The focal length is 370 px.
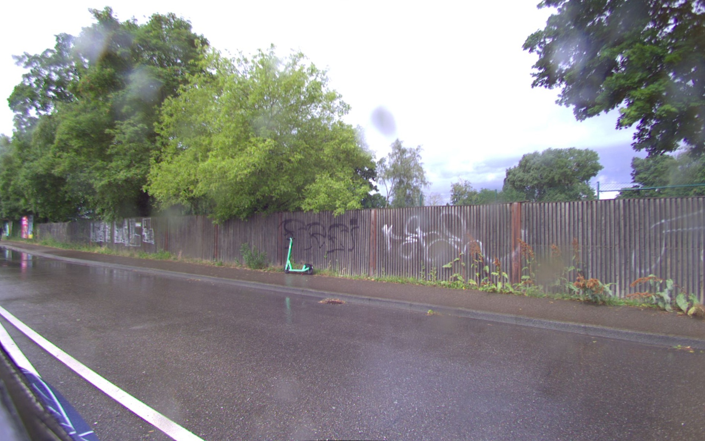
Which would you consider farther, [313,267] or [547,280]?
[313,267]

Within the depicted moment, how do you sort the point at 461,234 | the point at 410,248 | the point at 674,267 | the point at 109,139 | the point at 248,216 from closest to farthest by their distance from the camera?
the point at 674,267 → the point at 461,234 → the point at 410,248 → the point at 248,216 → the point at 109,139

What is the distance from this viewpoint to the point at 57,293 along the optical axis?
896 centimetres

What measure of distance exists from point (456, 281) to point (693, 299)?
4.39 meters

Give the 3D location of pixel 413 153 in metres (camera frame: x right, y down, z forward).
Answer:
(12.91, -13.83, 78.03)

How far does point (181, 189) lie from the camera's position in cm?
1224

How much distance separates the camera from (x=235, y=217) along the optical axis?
1471 centimetres

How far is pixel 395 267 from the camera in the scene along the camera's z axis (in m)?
10.5

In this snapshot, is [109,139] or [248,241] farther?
[109,139]

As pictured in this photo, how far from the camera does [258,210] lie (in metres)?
13.5

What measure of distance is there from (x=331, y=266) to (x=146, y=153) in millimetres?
11786

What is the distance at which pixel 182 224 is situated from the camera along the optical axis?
17099 millimetres

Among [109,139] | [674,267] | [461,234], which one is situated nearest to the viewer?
[674,267]

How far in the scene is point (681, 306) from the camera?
677cm

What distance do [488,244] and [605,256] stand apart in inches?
92.4

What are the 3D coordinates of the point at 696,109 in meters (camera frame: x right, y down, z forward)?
(11.37, -3.57, 12.27)

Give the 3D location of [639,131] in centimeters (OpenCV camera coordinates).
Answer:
(1118, -335, 1443)

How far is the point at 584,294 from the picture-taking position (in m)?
7.76

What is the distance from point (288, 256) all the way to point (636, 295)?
9004mm

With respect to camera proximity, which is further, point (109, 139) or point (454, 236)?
point (109, 139)

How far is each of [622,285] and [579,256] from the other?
978mm

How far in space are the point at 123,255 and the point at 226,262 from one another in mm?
8631

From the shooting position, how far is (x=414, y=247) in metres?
10.1
